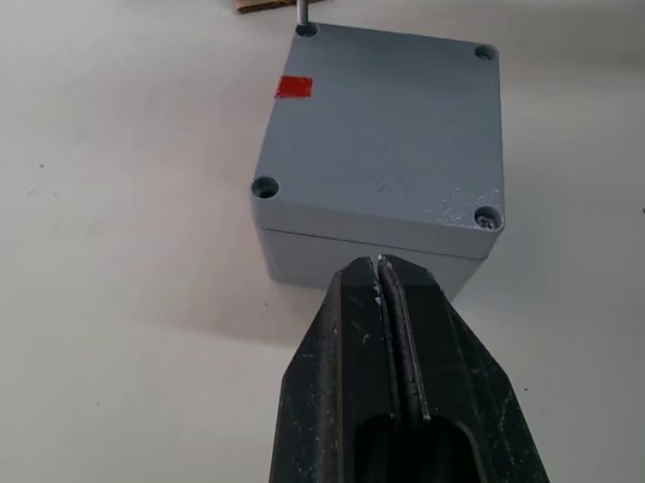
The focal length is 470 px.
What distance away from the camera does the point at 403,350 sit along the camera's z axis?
0.066 metres

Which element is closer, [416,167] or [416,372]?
[416,372]

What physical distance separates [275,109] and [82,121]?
0.113 meters

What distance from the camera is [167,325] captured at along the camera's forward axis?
0.536ft

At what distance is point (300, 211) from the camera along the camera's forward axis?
0.127 metres

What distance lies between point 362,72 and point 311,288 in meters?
0.077

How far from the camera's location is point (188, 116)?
0.209m

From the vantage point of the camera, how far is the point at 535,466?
0.056 m

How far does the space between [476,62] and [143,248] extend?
0.443 ft

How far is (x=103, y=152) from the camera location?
0.198 metres

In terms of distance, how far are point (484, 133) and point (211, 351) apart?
112mm

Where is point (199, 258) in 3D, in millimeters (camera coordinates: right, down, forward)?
(-45, 6, 175)

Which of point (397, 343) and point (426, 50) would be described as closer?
point (397, 343)

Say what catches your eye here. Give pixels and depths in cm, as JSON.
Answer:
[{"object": "small screw", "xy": [302, 26], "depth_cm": 15.8}]

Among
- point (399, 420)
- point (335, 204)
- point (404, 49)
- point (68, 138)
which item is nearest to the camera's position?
point (399, 420)

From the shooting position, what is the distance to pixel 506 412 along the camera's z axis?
2.38 inches

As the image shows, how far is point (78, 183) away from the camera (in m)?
0.191

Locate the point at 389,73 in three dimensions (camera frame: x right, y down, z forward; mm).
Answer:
(21, -54, 150)
